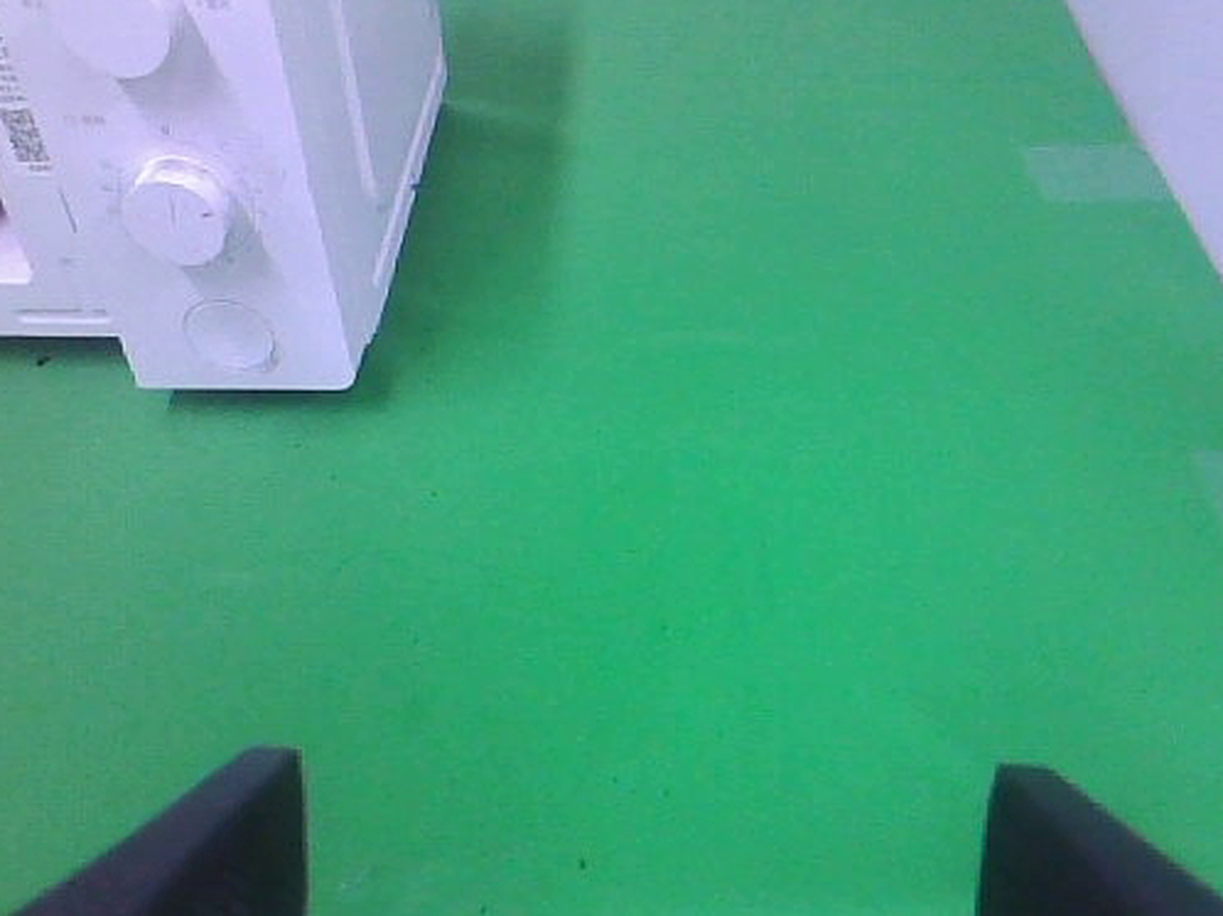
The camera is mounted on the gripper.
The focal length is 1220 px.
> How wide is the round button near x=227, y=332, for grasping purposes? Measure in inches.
1.3 inches
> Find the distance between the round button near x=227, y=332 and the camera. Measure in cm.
49.5 centimeters
